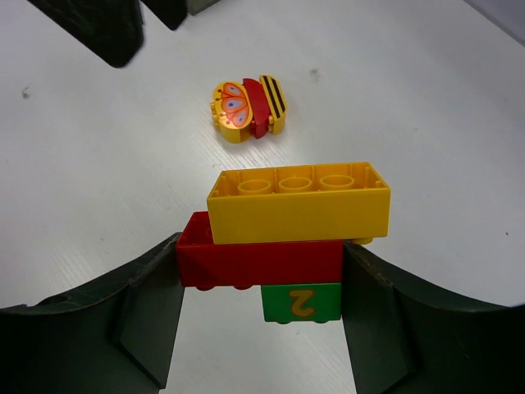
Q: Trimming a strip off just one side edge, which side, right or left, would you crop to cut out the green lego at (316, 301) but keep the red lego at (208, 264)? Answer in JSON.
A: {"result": "right"}
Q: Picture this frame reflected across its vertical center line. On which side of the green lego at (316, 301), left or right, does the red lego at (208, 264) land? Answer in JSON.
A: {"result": "right"}
